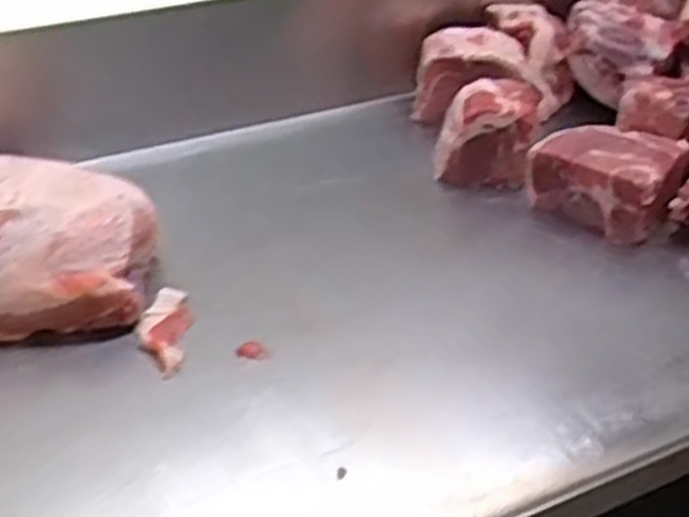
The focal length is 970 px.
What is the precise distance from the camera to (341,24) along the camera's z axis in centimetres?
124.8

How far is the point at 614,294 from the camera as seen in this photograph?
3.199 ft

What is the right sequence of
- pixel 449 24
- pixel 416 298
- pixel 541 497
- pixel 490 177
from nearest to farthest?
1. pixel 541 497
2. pixel 416 298
3. pixel 490 177
4. pixel 449 24

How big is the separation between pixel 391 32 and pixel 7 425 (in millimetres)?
719

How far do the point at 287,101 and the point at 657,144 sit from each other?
0.478 m

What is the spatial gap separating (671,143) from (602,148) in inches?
3.26

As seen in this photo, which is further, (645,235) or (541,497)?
(645,235)

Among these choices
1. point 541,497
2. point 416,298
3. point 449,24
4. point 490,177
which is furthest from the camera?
point 449,24

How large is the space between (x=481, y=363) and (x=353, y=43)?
1.761 ft

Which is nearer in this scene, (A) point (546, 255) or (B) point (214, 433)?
(B) point (214, 433)

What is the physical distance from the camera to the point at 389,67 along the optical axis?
1.310 metres

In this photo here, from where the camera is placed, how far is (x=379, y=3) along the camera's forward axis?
1.240m

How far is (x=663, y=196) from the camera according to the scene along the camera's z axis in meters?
1.067

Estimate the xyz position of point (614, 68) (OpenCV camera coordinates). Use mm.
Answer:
(341, -240, 1217)

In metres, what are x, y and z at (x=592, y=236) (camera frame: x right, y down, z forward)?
(0.274, -0.024, 1.069)

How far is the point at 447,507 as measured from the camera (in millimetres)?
755

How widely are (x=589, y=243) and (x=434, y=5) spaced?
1.309 feet

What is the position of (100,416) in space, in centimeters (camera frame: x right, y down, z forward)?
(-20.7, 13.4, 83.4)

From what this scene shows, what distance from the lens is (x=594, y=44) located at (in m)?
1.224

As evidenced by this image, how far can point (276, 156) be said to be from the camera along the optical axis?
1169mm

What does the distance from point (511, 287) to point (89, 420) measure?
0.423 meters

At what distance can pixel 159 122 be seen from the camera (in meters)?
1.273

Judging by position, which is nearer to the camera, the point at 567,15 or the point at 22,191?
the point at 22,191
